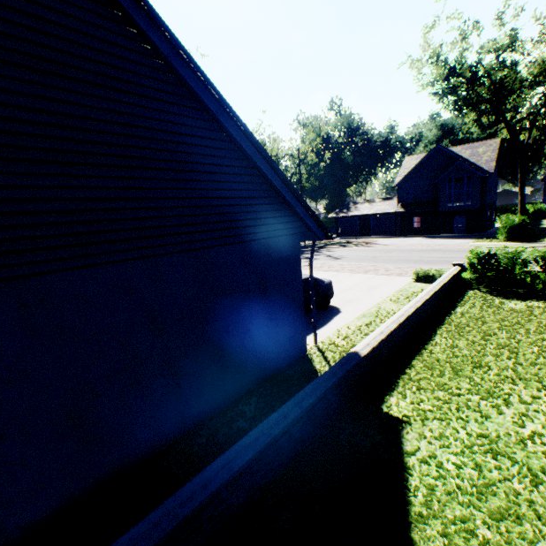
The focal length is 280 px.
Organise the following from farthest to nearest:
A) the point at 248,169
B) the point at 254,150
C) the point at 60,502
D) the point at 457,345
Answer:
the point at 457,345 > the point at 248,169 > the point at 254,150 > the point at 60,502

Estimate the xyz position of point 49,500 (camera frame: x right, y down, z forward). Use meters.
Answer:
(-3.16, 3.20, 3.94)

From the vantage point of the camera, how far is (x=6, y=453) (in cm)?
358

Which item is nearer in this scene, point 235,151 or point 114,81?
point 114,81

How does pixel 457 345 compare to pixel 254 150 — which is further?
pixel 457 345

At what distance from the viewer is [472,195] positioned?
3343 cm

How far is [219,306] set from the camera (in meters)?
5.92

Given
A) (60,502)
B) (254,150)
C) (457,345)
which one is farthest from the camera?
(457,345)

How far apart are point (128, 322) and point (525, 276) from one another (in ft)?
47.5

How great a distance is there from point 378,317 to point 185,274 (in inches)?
307

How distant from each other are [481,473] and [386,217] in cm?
4150

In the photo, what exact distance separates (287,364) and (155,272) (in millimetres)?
4525

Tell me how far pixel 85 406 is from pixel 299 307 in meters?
5.30

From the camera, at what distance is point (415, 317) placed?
30.1ft

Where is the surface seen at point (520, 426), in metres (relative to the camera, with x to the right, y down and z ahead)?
(4.33, 2.68, 4.95)

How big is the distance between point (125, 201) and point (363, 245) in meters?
31.3

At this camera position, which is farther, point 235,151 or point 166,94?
point 235,151

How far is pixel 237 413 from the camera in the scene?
5907 mm

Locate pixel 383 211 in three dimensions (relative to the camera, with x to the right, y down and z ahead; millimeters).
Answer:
(15903, -8827, 40754)

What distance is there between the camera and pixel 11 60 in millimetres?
3410

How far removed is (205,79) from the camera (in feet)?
15.7

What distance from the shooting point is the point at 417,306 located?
9197 mm

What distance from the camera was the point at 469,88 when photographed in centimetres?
2244
